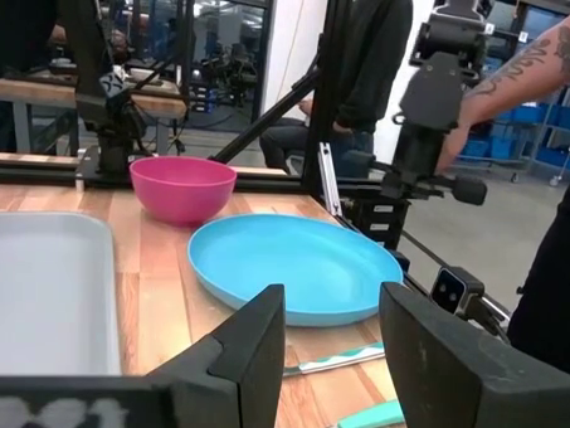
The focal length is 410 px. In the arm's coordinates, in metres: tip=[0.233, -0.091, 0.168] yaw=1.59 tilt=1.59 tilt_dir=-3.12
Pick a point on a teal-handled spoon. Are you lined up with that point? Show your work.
Teal-handled spoon: at (381, 416)
Spot straight below the gripper: below the picture
Offset right in the picture: about 0.080 m
Offset up in the picture: about 0.151 m
Picture right, in the arm's axes = (cos(yaw), sin(yaw)) = (cos(1.59), sin(1.59)) = (-0.019, 1.000)
Picture up, in the arm's axes = (-sin(yaw), cos(yaw)) = (-1.000, -0.019)
Move = offset right * picture right + offset up * picture up = 0.080 * (-0.019, 1.000) + 0.151 * (-1.000, -0.019) = (-0.153, 0.077) m
New position = tip + move = (0.233, -0.091) + (-0.153, 0.077) = (0.080, -0.014) m
Distance to move = sqrt((-0.153)^2 + 0.077^2) = 0.171 m
Lined up (within 0.02 m)? 0.171 >= 0.02, so no
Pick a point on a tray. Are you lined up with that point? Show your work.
Tray: at (4, 276)
Spot straight below the gripper: below the picture
Offset right in the picture: about -0.286 m
Offset up in the picture: about 0.273 m
Picture right, in the arm's axes = (cos(yaw), sin(yaw)) = (cos(1.59), sin(1.59)) = (-0.019, 1.000)
Picture up, in the arm's axes = (-sin(yaw), cos(yaw)) = (-1.000, -0.019)
Move = offset right * picture right + offset up * picture up = -0.286 * (-0.019, 1.000) + 0.273 * (-1.000, -0.019) = (-0.268, -0.291) m
New position = tip + move = (0.233, -0.091) + (-0.268, -0.291) = (-0.035, -0.382) m
Distance to move = sqrt((-0.268)^2 + (-0.291)^2) = 0.396 m
Lined up (within 0.02 m)? 0.396 >= 0.02, so no
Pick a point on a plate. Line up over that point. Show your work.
Plate: at (253, 251)
Spot straight below the gripper: below the picture
Offset right in the picture: about -0.048 m
Offset up in the picture: about 0.404 m
Picture right, in the arm's axes = (cos(yaw), sin(yaw)) = (cos(1.59), sin(1.59)) = (-0.019, 1.000)
Picture up, in the arm's axes = (-sin(yaw), cos(yaw)) = (-1.000, -0.019)
Move = offset right * picture right + offset up * picture up = -0.048 * (-0.019, 1.000) + 0.404 * (-1.000, -0.019) = (-0.403, -0.056) m
New position = tip + move = (0.233, -0.091) + (-0.403, -0.056) = (-0.170, -0.147) m
Distance to move = sqrt((-0.403)^2 + (-0.056)^2) = 0.407 m
Lined up before the move (within 0.02 m)? 0.407 >= 0.02, so no
